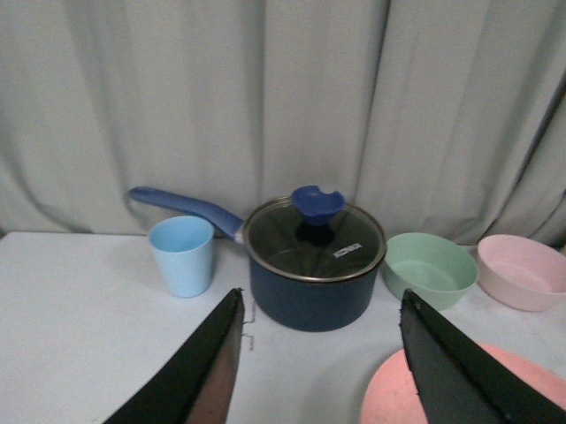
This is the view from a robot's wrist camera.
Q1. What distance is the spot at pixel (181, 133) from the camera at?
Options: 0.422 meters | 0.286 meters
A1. 0.422 meters

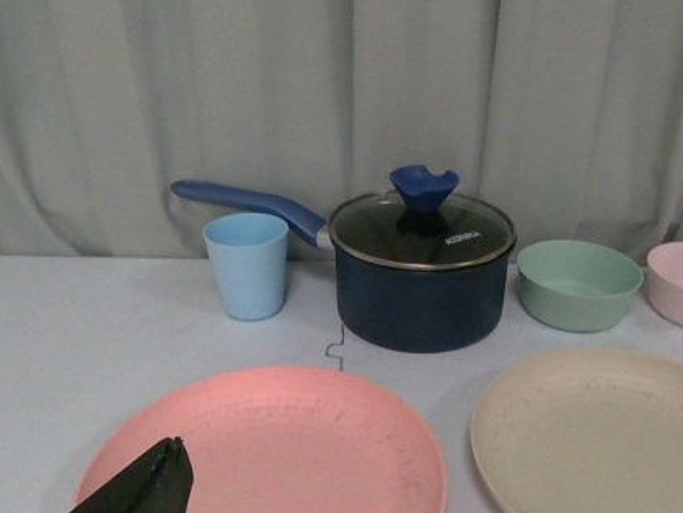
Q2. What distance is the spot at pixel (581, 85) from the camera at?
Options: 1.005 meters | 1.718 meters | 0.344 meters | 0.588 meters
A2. 0.588 meters

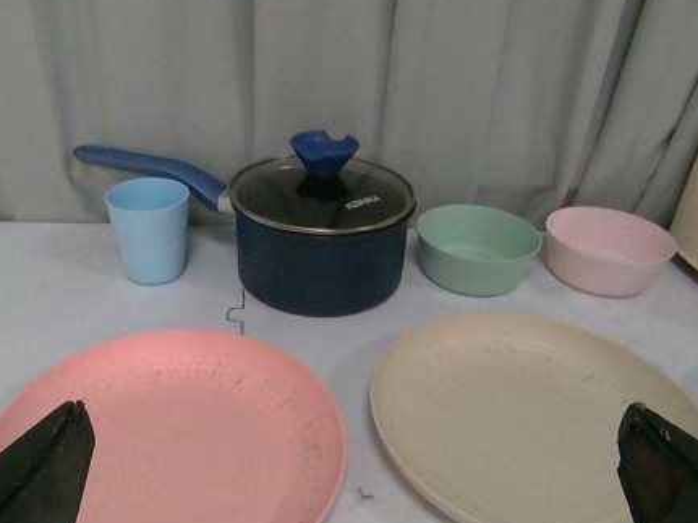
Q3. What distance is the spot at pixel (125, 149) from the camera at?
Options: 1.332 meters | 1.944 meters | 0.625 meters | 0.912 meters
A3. 0.625 meters

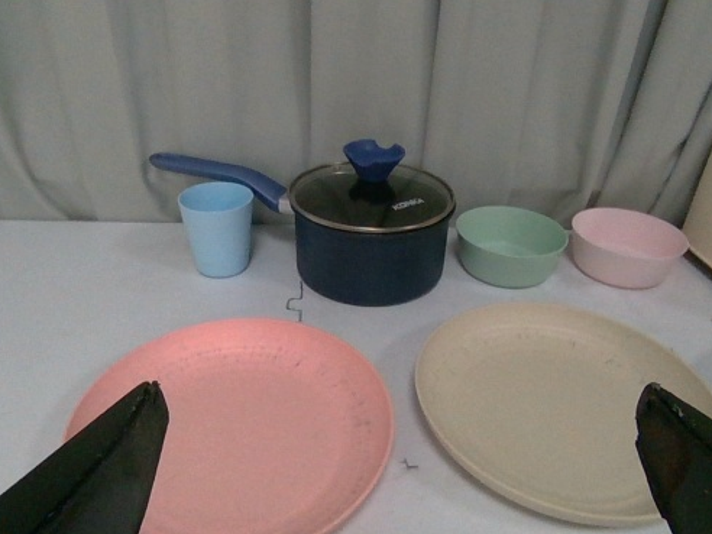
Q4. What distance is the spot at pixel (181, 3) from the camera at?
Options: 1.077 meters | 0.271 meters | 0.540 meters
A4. 0.540 meters

